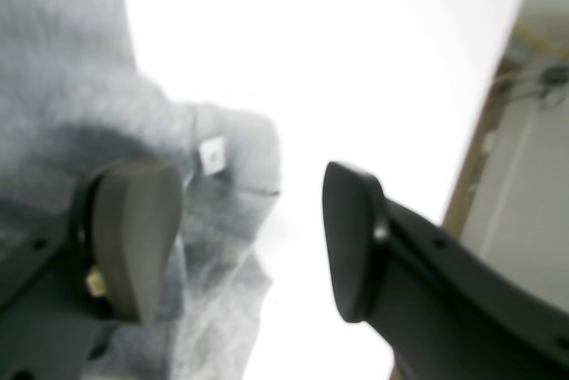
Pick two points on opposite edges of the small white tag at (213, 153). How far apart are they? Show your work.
Physical size ~ 1.6 cm
Edge pixels: (210, 138), (217, 172)
Apparent size = sqrt((217 - 210)**2 + (172 - 138)**2) = 35 px
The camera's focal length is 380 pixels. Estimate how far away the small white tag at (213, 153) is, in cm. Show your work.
Distance = focal length * physical size / apparent size = 380 * 1.6 / 35 = 17.4 cm
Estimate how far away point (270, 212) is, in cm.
21.5
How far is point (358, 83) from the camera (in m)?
0.22
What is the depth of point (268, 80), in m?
0.20
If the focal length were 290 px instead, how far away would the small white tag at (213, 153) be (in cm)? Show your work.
Distance = focal length * physical size / apparent size = 290 * 1.6 / 35 = 13.3 cm
